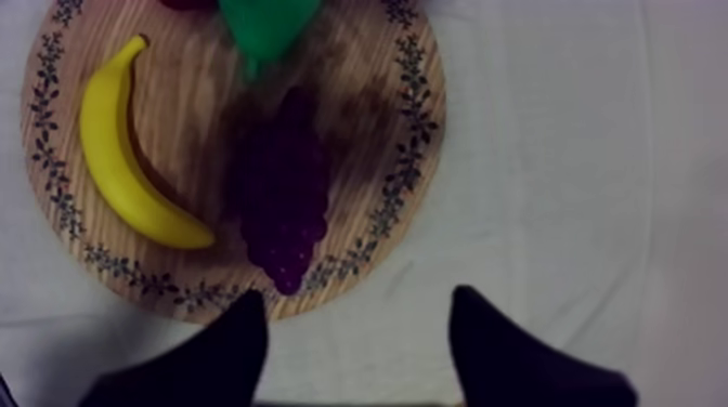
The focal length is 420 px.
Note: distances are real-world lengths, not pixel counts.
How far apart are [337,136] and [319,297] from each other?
11.5 cm

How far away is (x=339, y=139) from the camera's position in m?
0.285

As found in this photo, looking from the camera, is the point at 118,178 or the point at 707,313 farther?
the point at 707,313

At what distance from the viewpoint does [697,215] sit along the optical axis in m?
0.345

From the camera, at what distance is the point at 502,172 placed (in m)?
0.322

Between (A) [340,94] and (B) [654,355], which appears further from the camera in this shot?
(B) [654,355]

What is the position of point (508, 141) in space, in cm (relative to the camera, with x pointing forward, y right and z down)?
(31.7, 10.4, -5.0)

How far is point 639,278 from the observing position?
1.312 feet

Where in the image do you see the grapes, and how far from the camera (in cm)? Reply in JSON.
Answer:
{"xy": [284, 195], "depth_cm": 23.9}

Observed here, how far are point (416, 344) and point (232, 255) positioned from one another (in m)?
0.169

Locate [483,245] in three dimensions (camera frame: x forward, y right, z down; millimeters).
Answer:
(334, 87, 33)

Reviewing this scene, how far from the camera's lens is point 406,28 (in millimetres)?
271

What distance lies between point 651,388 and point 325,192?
48.7 cm

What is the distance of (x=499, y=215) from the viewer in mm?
331

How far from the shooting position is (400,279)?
322 millimetres

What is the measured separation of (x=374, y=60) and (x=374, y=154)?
6.5 centimetres

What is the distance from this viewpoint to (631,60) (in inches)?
12.97

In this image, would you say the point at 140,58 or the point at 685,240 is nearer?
the point at 140,58
